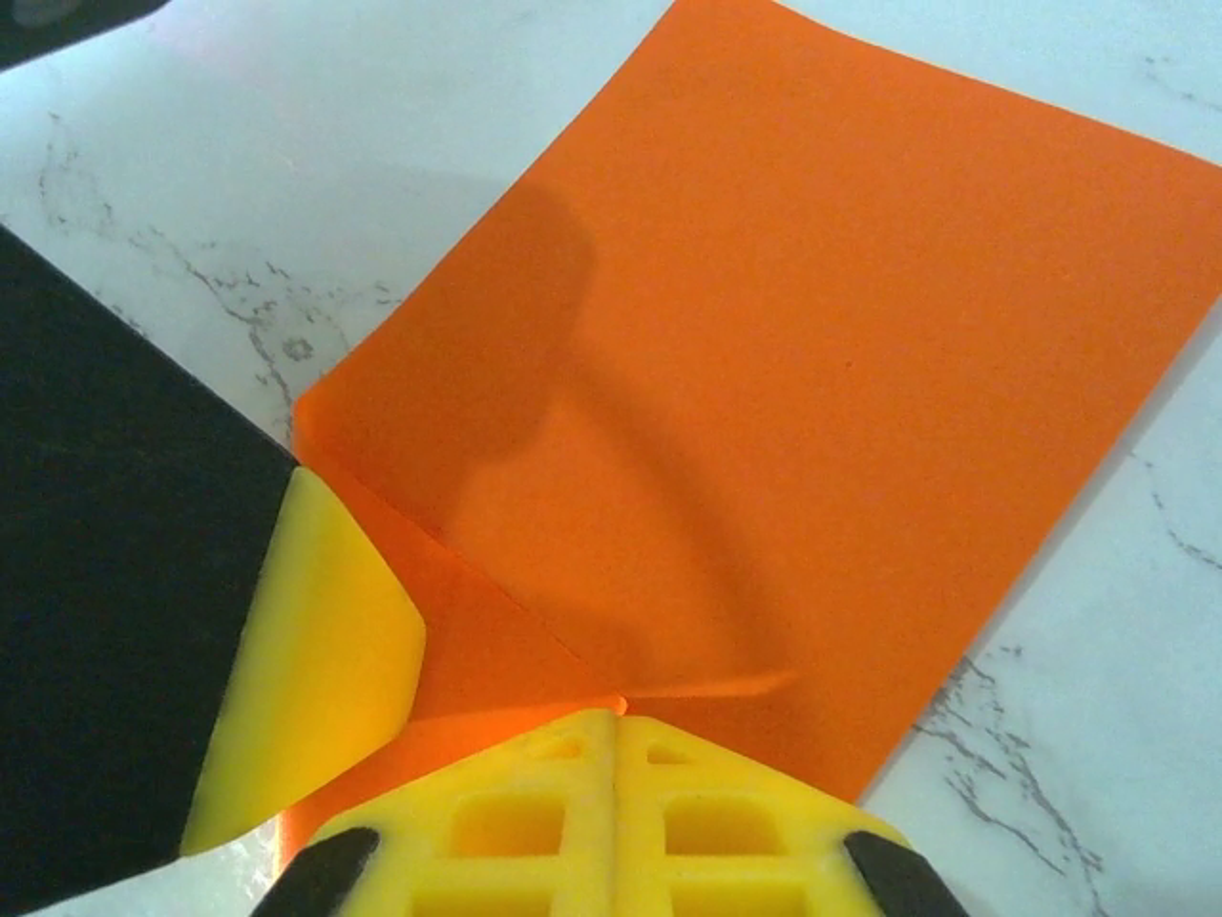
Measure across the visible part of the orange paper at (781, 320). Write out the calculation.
Real size ≈ 10.7 cm
Edges: (554, 634), (958, 77)
Size in the image = √((958 - 554)² + (634 - 77)²) = 688 px
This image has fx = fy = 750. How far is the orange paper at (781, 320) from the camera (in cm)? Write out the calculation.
Distance from the camera = focal length × real size / size in the image = 750 × 10.7 / 688 = 11.7 cm
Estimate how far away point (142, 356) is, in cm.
6.5
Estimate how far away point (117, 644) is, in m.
0.061
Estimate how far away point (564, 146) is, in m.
0.129
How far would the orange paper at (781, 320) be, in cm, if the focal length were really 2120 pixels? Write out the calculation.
Distance from the camera = focal length × real size / size in the image = 2120 × 10.7 / 688 = 33.0 cm
